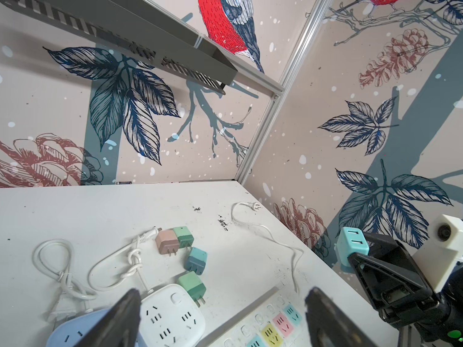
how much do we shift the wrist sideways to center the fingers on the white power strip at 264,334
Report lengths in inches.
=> 3.0 right
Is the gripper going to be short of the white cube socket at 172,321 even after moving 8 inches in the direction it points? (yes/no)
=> No.
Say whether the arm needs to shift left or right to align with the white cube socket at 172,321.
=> left
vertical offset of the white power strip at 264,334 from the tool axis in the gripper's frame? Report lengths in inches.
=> 12.1 down
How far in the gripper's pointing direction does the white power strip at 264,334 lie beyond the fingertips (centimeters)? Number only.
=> 15.1
